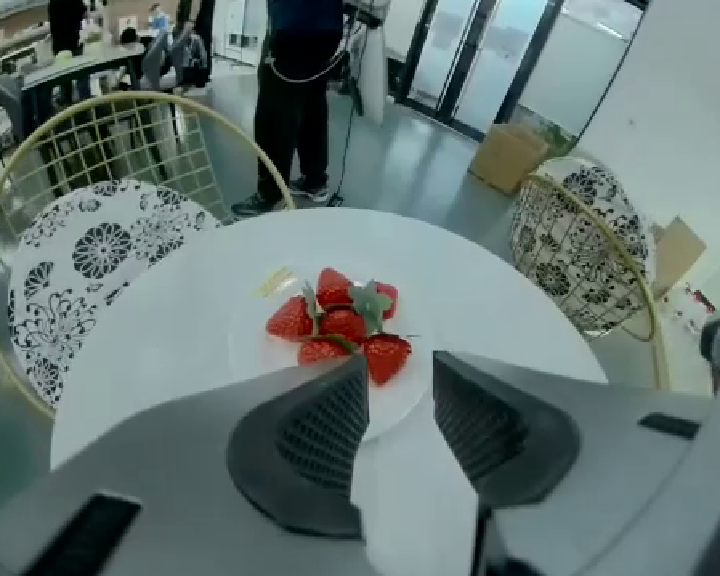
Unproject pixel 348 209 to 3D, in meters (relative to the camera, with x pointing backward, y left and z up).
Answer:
(-0.282, 0.015, 0.094)

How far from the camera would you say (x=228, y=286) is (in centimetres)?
19.8

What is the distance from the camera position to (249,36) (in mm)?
2656

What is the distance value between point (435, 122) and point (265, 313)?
360.5 centimetres

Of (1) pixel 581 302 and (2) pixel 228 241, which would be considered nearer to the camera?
(2) pixel 228 241

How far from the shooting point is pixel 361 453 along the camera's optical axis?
5.80 inches

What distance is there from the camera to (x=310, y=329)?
16.2 cm

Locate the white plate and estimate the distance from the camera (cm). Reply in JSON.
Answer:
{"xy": [247, 344], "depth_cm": 16.8}

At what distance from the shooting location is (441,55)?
2170 mm

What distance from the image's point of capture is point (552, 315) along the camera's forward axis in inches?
9.39

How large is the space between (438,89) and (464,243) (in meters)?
3.580

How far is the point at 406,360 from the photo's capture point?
168 millimetres

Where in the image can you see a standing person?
(308, 4)

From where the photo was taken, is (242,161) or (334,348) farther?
(242,161)

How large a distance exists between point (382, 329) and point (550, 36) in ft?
11.748

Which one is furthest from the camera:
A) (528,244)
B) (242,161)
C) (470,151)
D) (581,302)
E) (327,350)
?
(470,151)

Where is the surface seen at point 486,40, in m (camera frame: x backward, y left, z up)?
(-1.722, -1.471, 2.952)

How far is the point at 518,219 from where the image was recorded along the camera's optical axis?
1.747 ft

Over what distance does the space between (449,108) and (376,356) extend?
366.1 centimetres
